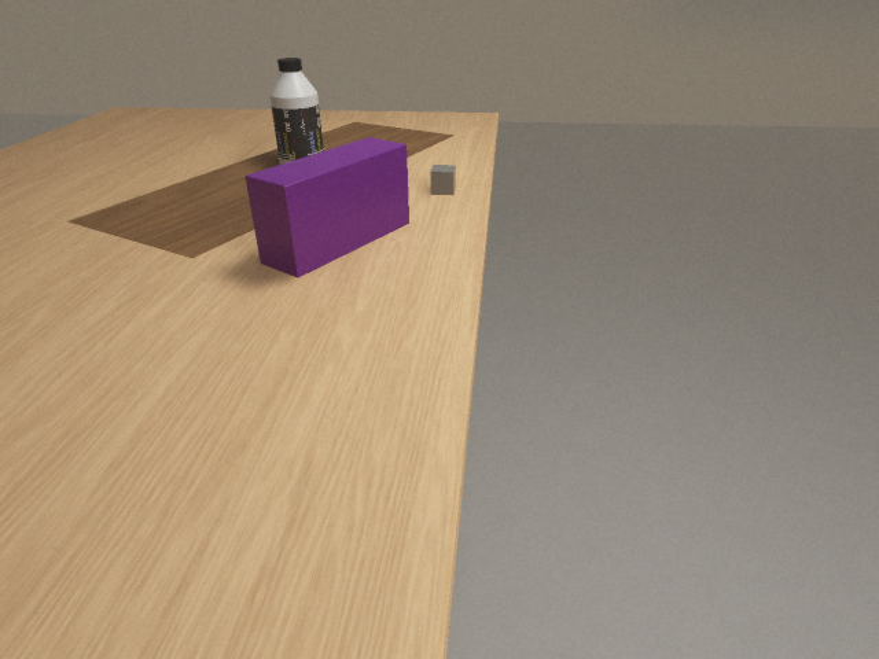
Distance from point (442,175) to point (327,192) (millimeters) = 218 mm
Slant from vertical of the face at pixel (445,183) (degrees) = 0 deg
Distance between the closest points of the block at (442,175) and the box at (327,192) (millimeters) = 90 mm
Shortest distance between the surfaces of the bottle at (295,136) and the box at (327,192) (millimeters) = 196 mm
